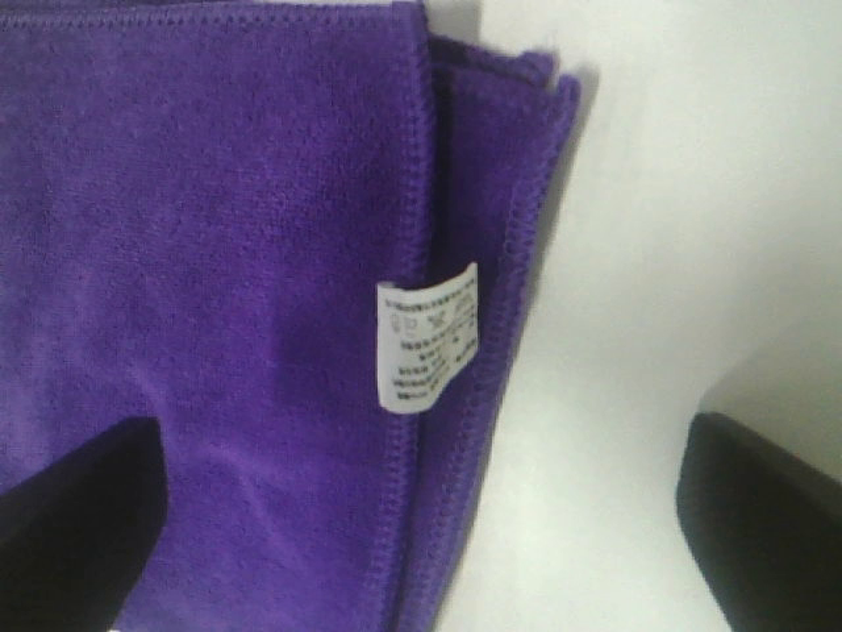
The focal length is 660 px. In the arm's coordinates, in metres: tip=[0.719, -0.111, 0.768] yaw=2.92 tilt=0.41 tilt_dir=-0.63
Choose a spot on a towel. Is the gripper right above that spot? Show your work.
Towel: at (209, 302)
Going straight down, the gripper lands at: (466, 409)
Offset right in the picture ≈ -0.066 m
Offset up in the picture ≈ 0.019 m
Picture right, in the arm's axes = (cos(yaw), sin(yaw)) = (cos(2.92), sin(2.92)) = (-0.976, 0.220)
Picture up, in the arm's axes = (-sin(yaw), cos(yaw)) = (-0.220, -0.976)
Move = offset right * picture right + offset up * picture up = -0.066 * (-0.976, 0.220) + 0.019 * (-0.220, -0.976) = (0.060, -0.033) m
Goal = tip + move = (0.719, -0.111) + (0.060, -0.033) = (0.779, -0.144) m
Distance to move = sqrt(0.060^2 + (-0.033)^2) = 0.068 m
Lined up (within 0.02 m)? 0.068 >= 0.02, so no
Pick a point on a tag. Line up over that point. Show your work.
Tag: at (428, 340)
Going straight down, the gripper lands at: (466, 409)
Offset right in the picture ≈ -0.002 m
Offset up in the picture ≈ 0.020 m
Picture right, in the arm's axes = (cos(yaw), sin(yaw)) = (cos(2.92), sin(2.92)) = (-0.976, 0.220)
Picture up, in the arm's axes = (-sin(yaw), cos(yaw)) = (-0.220, -0.976)
Move = offset right * picture right + offset up * picture up = -0.002 * (-0.976, 0.220) + 0.020 * (-0.220, -0.976) = (-0.002, -0.020) m
Goal = tip + move = (0.719, -0.111) + (-0.002, -0.020) = (0.717, -0.131) m
Distance to move = sqrt((-0.002)^2 + (-0.020)^2) = 0.02010 m
Lined up to begin with (within 0.02 m)? 0.02010 >= 0.02, so no
